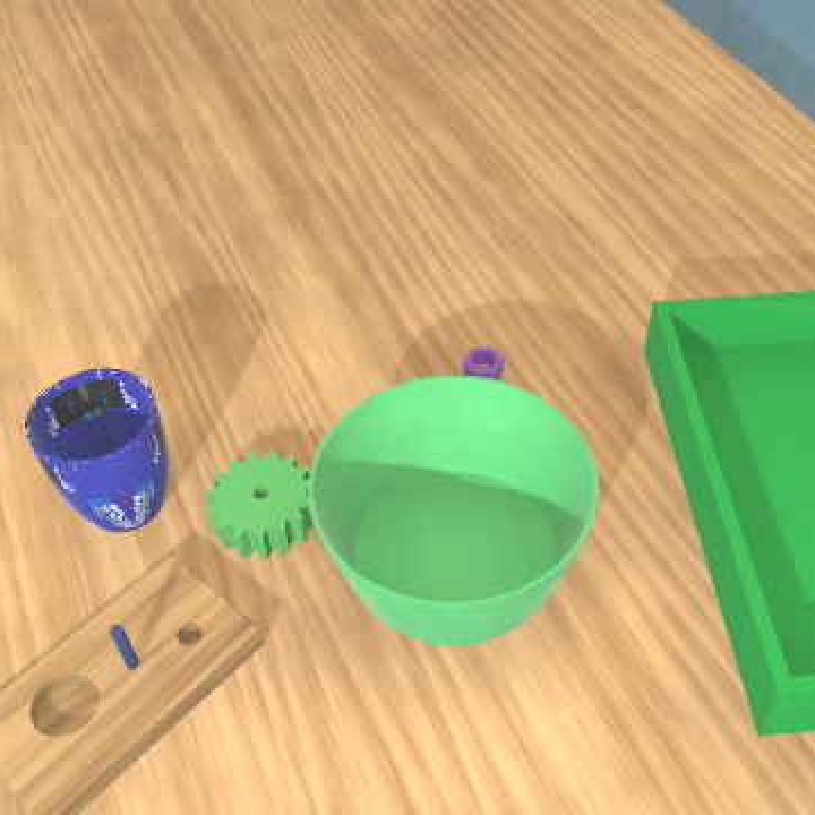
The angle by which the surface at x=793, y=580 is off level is 0 deg.
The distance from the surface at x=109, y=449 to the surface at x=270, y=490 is 0.072 m.
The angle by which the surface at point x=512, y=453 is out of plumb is 15 deg.
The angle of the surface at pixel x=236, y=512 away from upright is 89 deg.
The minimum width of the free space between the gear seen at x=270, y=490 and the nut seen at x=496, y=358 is 0.090 m.
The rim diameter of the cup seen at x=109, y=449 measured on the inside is 0.044 m.
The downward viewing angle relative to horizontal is 48 deg.
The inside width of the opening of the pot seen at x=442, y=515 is 0.101 m.
